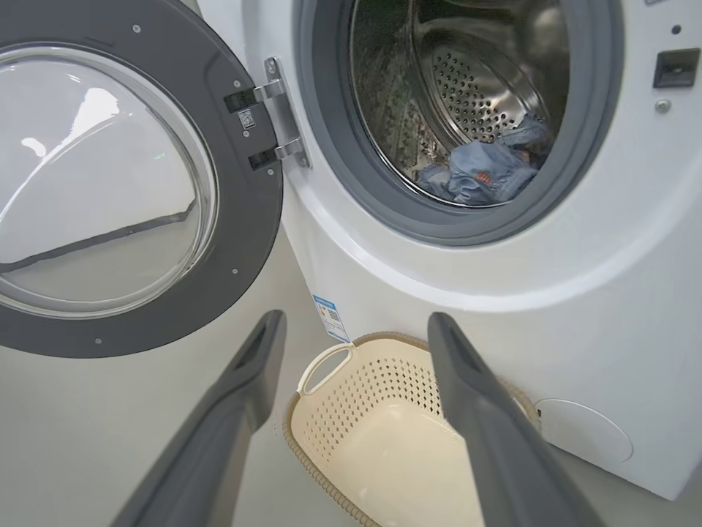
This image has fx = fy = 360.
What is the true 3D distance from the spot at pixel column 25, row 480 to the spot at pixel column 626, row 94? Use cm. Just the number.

98.9

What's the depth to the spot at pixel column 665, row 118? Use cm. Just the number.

22.2

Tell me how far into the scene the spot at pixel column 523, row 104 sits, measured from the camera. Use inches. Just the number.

22.4

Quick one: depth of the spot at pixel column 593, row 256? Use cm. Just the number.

29.9

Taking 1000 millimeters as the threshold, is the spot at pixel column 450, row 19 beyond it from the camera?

no

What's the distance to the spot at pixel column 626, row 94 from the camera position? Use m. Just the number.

0.230

